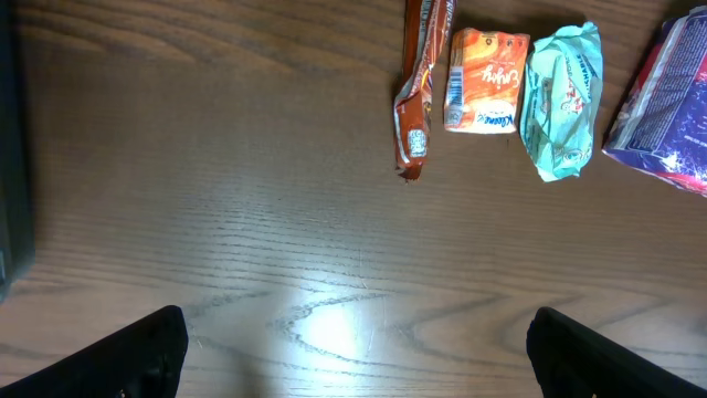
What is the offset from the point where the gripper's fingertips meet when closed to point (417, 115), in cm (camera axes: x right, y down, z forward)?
(4.4, -9.3, 15.9)

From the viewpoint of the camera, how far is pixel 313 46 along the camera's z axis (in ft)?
0.885

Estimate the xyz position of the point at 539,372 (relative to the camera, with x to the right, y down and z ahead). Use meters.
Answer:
(0.046, 0.043, 0.090)

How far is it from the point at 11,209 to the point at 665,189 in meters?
0.544

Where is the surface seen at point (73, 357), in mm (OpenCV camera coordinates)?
(-52, 29, 65)

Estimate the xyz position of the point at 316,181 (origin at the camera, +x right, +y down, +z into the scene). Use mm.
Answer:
(-33, -15, 294)

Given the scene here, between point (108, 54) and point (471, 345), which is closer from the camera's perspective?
point (108, 54)

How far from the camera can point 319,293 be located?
31.7cm

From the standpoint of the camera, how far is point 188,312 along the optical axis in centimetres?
30.4

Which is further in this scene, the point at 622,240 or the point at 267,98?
the point at 622,240

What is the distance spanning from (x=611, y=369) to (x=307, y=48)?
0.265 m

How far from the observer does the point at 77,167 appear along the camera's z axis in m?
0.266

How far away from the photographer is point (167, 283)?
296mm

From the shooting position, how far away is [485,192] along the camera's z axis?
1.037 feet

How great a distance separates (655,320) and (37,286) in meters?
0.580

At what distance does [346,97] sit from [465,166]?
0.383ft

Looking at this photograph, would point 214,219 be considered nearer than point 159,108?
No

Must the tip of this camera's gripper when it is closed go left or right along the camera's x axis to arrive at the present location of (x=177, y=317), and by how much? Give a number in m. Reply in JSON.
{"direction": "left", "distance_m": 0.046}

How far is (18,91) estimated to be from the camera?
250mm

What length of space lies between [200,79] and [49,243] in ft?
0.574

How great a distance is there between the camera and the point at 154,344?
81 millimetres

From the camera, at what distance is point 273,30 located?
10.38 inches

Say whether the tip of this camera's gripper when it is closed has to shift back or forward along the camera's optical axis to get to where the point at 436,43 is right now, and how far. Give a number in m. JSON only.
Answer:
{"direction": "forward", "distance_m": 0.150}

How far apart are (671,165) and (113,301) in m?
0.457

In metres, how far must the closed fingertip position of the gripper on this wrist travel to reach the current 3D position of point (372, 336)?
0.256
